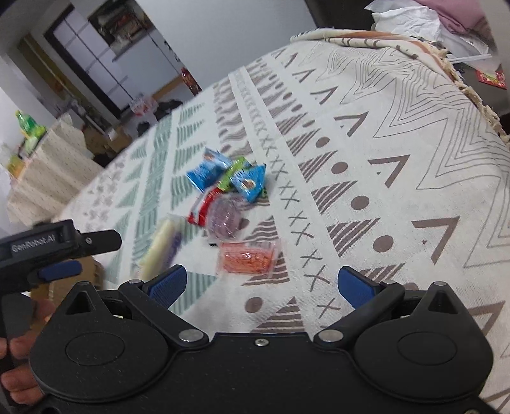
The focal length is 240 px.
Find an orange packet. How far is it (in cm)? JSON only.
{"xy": [247, 258], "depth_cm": 20.5}
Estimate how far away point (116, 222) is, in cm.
39.8
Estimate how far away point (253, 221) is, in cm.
24.8
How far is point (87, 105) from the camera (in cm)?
231.5
